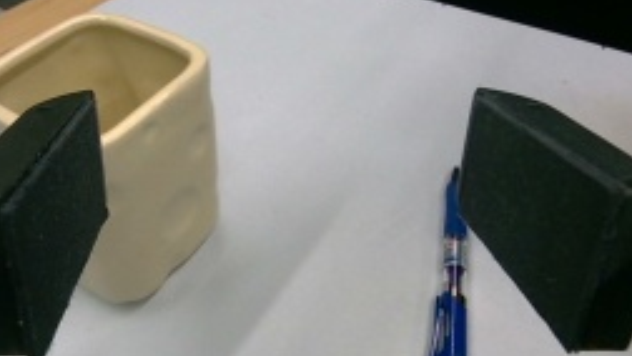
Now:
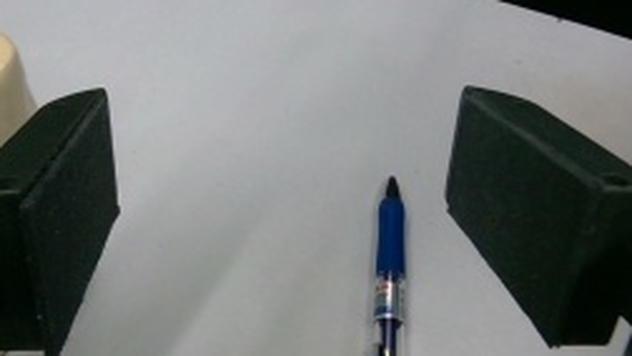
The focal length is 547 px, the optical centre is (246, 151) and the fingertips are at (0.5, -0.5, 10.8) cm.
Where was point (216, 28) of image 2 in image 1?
[306, 53]
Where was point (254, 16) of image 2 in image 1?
[337, 43]
